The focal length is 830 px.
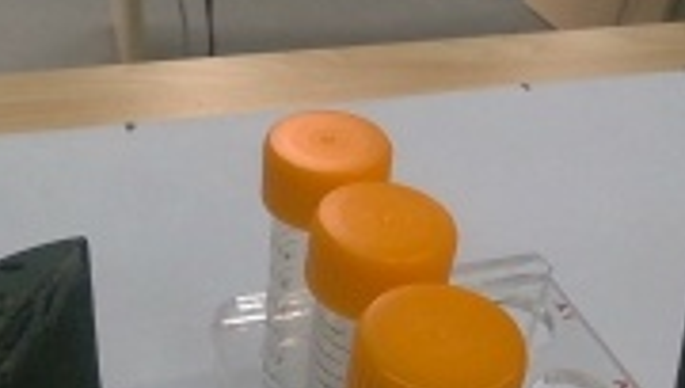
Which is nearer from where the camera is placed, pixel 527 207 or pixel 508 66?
pixel 527 207

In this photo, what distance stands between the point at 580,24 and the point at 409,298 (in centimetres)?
209.1

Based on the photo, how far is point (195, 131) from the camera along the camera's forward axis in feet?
1.211

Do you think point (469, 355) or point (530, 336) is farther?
point (530, 336)

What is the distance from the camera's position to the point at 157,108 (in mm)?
423

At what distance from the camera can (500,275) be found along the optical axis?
0.613 feet

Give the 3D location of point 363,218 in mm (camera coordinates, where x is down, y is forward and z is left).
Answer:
(4, 116, -3)

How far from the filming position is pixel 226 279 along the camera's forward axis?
28.7 cm

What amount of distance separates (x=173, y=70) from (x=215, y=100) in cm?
4.1

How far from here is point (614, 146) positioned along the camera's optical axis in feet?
1.278

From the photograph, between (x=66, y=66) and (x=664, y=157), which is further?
(x=66, y=66)

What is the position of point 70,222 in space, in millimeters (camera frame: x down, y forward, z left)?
(11, 306, 102)

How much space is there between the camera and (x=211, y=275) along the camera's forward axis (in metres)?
0.288

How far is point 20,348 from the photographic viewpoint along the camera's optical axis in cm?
7.1

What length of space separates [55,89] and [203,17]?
4.396 ft

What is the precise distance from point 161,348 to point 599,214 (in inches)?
7.37

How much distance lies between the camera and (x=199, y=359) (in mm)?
254

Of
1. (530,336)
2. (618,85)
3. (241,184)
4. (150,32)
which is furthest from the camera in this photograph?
(150,32)

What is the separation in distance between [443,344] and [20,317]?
4.7 centimetres

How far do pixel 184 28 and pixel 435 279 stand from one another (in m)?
1.638

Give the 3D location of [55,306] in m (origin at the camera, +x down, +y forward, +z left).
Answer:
(0.011, 0.080, 0.028)

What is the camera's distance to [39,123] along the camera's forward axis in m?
0.402

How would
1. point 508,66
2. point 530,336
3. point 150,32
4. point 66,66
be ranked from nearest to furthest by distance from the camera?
point 530,336, point 508,66, point 150,32, point 66,66
